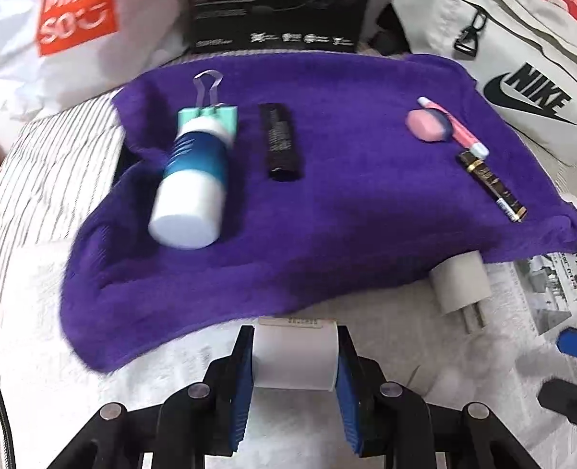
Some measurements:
**Question:** Find the distance between the black tube seen at x=281, y=142 and the camera.
**Answer:** 19.2 cm

**Question:** Can you tell me which is farther away, the purple towel seen at x=346, y=214 or the pink eraser seen at x=427, y=126?
**Answer:** the pink eraser

**Question:** Would you say the spot at pixel x=330, y=114 sits under 30 cm away from the camera? True or false?
**Answer:** true

**Question:** So which is further, the pink pen seen at x=456, y=126 or the spot at pixel x=205, y=211?
**Answer:** the pink pen seen at x=456, y=126

**Question:** Calculate the distance from the small white cylinder seen at x=295, y=361 to the pink eraser seen at x=427, y=126.
**Answer:** 21.3 cm

**Question:** The dark gold-printed tube seen at x=492, y=188 is less than 10 cm from camera, true? True or false?
**Answer:** false

**Question:** What is the distance between the camera and the small white cylinder seen at x=295, y=361?
**Answer:** 9.7 cm

